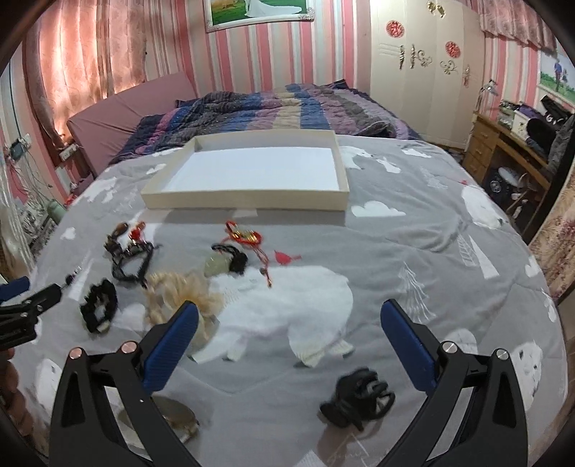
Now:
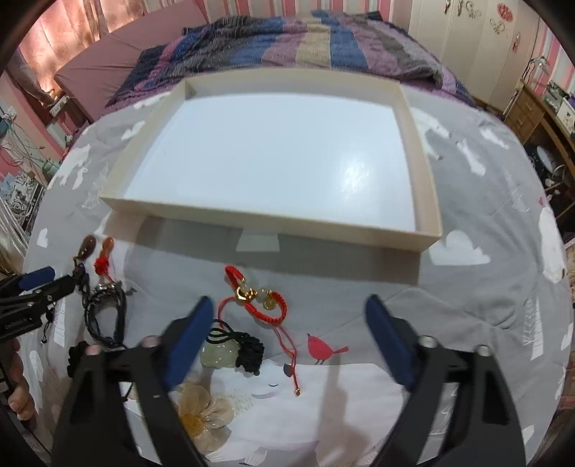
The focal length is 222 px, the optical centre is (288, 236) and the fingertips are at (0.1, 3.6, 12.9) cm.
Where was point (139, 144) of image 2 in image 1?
[166, 172]
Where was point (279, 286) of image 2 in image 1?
[257, 230]
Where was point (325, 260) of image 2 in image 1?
[284, 218]
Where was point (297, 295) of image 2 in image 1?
[268, 234]
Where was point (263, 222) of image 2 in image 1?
[247, 199]
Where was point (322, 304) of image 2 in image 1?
[283, 236]
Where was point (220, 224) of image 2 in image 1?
[222, 207]
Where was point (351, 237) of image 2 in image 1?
[298, 204]
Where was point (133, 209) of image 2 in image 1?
[163, 204]
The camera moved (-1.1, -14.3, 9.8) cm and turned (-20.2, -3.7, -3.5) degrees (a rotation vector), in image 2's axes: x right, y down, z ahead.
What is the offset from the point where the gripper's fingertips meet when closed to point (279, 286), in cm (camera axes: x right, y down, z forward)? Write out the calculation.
In image 1: (257, 230)
Lens distortion: small
Without the rotation = (257, 230) rotated by (20.2, 3.7, 3.5) degrees = (273, 146)
Parallax in y = 146 − 286 = -140 px
Pixels from centre = 146 − 236 = -90 px
Depth = (focal length × move down − pixels from centre × move ahead) ÷ parallax = (222 × (-14.3) − (-90) × 9.8) ÷ (-140) = (-3174.6 − (-882)) ÷ (-140) = -2292.6 ÷ (-140) = 16.4 cm
Right of the camera = (x − centre x) × depth ÷ focal length = (279 − 288) × 16.4 ÷ 222 = -0.7 cm
Down from the camera = (y − centre y) × depth ÷ focal length = (286 − 236) × 16.4 ÷ 222 = 3.7 cm
From the fingertips = (right, down, depth) − fingertips = (-0.7, 3.7, 16.4) − (0.1, 3.6, 12.9) = (-0.8, 0.1, 3.5) cm
Between the fingers? no
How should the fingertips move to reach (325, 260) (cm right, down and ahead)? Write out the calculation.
In image 1: (284, 218)
Lens distortion: small
Without the rotation = (284, 218) rotated by (20.2, 3.7, 3.5) degrees = (303, 133)
Parallax in y = 133 − 260 = -127 px
Pixels from centre = 133 − 236 = -103 px
Depth = (focal length × move down − pixels from centre × move ahead) ÷ parallax = (222 × (-14.3) − (-103) × 9.8) ÷ (-127) = (-3174.6 − (-1009.4)) ÷ (-127) = -2165.2 ÷ (-127) = 17.0 cm
Right of the camera = (x − centre x) × depth ÷ focal length = (325 − 288) × 17.0 ÷ 222 = 2.8 cm
Down from the camera = (y − centre y) × depth ÷ focal length = (260 − 236) × 17.0 ÷ 222 = 1.8 cm
From the fingertips = (right, down, depth) − fingertips = (2.8, 1.8, 17.0) − (0.1, 3.6, 12.9) = (2.7, -1.8, 4.1) cm
Between the fingers? no
